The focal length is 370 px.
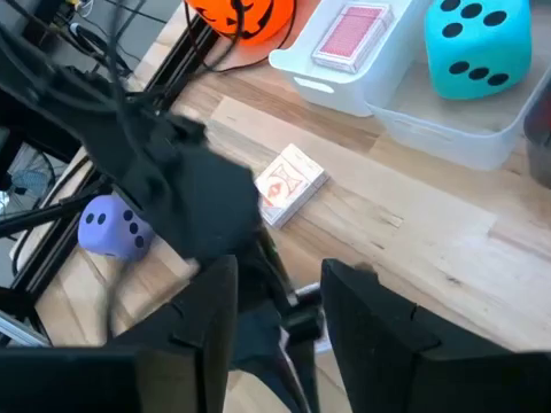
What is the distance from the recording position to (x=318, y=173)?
0.447 m

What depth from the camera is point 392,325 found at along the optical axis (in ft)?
0.224

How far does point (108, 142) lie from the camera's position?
0.276 meters

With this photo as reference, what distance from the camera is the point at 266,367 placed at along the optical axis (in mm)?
282

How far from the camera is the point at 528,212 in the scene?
1.164 ft

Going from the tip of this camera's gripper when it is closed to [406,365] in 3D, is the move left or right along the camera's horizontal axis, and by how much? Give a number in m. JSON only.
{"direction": "right", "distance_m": 0.020}

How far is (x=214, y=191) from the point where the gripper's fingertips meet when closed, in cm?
11.3

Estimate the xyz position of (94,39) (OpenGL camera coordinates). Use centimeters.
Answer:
(-66.2, 61.2, -131.3)

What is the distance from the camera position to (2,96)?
0.798 m

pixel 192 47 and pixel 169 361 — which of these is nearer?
pixel 169 361

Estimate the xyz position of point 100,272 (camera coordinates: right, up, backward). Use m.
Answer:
(-0.286, -0.108, -0.587)

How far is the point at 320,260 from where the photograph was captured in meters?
0.426

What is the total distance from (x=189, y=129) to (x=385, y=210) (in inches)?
9.31

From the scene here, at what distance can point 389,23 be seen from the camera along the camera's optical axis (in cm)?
48.3

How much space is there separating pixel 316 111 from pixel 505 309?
31.0 centimetres

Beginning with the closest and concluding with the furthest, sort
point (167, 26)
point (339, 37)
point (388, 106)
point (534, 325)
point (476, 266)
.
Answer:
point (534, 325), point (476, 266), point (388, 106), point (339, 37), point (167, 26)

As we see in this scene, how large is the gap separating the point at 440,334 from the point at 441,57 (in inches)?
14.18

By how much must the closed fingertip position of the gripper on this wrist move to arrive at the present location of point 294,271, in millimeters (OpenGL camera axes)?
(20, -56, -327)

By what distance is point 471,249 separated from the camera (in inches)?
14.34

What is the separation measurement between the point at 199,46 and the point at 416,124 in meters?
0.454

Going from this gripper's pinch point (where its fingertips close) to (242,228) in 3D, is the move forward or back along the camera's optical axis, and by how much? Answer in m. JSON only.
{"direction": "forward", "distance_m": 0.102}

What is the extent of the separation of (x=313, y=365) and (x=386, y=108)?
0.305 meters

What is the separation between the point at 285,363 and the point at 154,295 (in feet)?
0.970

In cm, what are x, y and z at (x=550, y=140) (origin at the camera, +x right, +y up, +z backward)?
(24.9, 6.0, -36.0)

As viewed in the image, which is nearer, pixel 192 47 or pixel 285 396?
pixel 285 396

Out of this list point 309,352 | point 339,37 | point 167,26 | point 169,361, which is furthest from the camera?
point 167,26

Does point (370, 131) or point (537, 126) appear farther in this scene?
point (370, 131)
